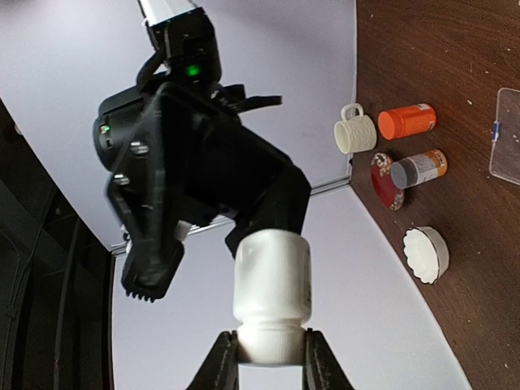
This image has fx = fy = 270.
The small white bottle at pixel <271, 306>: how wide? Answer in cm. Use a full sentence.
A gripper closing on the small white bottle at pixel <271, 306> needs an opening of about 2.8 centimetres.
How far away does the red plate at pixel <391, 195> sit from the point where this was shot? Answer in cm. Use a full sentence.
The distance between the lens and the red plate at pixel <391, 195> is 67.6 centimetres.
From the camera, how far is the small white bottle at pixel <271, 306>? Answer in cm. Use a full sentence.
Judging by eye, the small white bottle at pixel <271, 306> is 8.8 centimetres from the camera.
